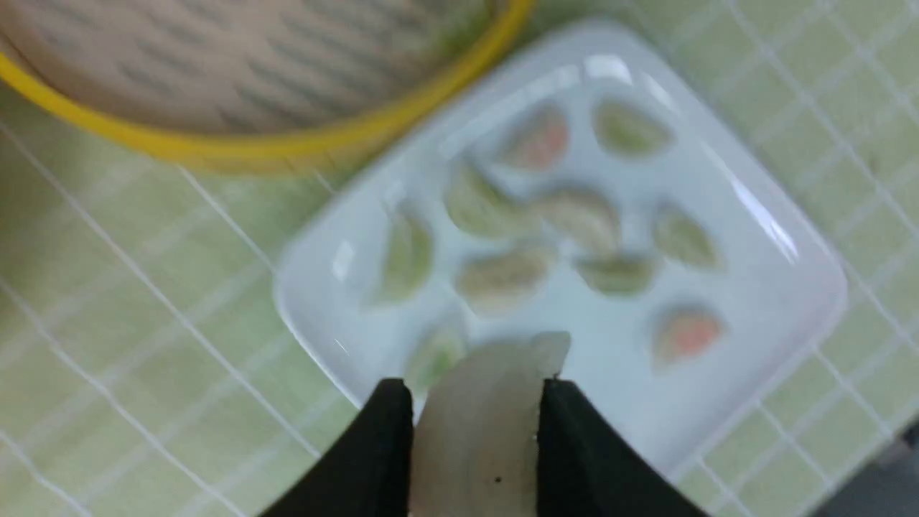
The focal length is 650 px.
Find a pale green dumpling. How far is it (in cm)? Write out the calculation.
Location: (633, 135)
Edge pixels: (593, 115), (661, 149)
Span in the image = √((661 − 593)² + (149 − 115)²) = 76 px
Physical span ≈ 4.2 cm
Distance = focal length × physical span / span in the image = 650 × 4.2 / 76 = 35.9 cm
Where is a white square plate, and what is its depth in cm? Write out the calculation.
Location: (777, 295)
Edge pixels: (416, 131), (706, 444)
Span in the image = √((706 − 416)² + (444 − 131)²) = 427 px
Physical span ≈ 22.3 cm
Distance = focal length × physical span / span in the image = 650 × 22.3 / 427 = 33.9 cm
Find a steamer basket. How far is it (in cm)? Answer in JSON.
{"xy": [231, 85], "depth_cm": 29.3}
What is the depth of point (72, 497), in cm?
30.4
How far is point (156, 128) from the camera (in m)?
0.272
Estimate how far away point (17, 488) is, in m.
0.300
